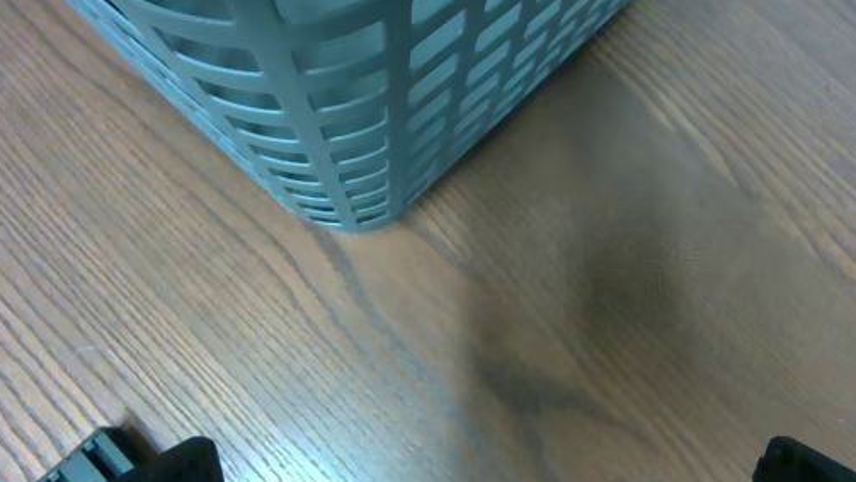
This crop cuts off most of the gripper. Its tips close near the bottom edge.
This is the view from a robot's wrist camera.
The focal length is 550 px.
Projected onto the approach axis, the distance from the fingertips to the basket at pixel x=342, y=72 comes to 10 centimetres.
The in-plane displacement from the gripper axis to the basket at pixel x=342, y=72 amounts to 4 centimetres to the left and 6 centimetres up.
